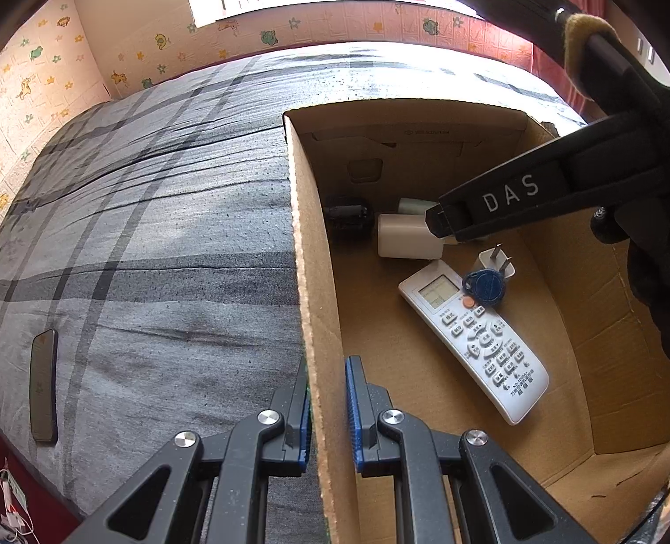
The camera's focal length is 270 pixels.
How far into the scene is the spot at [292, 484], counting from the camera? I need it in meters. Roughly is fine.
0.13
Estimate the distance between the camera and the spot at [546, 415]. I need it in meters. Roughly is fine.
0.14
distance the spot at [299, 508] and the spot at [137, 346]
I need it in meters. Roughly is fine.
0.19
